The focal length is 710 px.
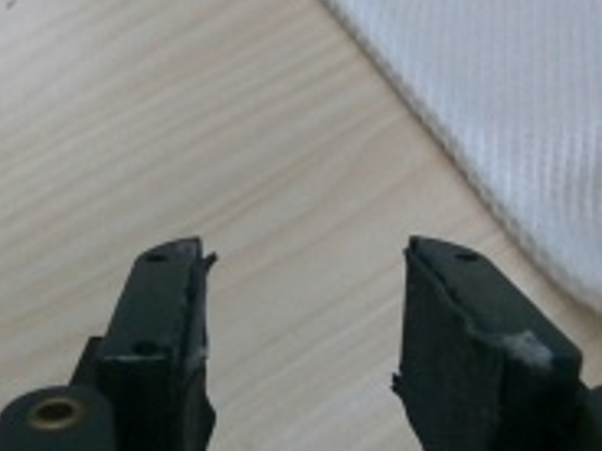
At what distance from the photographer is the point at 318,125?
8.92 inches

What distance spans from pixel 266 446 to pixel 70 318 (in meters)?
0.067

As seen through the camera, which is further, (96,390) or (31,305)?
(31,305)

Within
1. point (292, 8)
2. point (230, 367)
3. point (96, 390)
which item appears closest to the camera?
point (96, 390)

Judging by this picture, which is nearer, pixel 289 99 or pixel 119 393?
pixel 119 393

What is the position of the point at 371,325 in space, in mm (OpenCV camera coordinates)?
(19, 27, 193)

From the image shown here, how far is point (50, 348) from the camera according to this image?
194 mm

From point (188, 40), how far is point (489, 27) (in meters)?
0.101

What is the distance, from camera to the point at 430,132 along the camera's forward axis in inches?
8.76

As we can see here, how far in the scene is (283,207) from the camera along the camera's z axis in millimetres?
212

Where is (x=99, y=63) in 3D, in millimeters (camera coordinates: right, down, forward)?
(-71, -57, 247)

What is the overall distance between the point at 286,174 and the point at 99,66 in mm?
82

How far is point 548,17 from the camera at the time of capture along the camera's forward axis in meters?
0.237

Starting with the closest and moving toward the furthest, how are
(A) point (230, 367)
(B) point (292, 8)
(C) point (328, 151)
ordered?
(A) point (230, 367) < (C) point (328, 151) < (B) point (292, 8)

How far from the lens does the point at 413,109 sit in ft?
0.744

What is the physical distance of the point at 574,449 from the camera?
0.070 m

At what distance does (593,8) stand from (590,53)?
0.068 ft

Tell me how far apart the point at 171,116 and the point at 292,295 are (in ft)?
0.254

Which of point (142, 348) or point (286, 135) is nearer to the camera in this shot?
point (142, 348)

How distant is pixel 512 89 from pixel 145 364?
0.585ft

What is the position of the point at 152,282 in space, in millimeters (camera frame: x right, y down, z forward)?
(-19, 7, 89)

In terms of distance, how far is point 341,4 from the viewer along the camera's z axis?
24.1cm

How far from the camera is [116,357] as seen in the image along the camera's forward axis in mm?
72
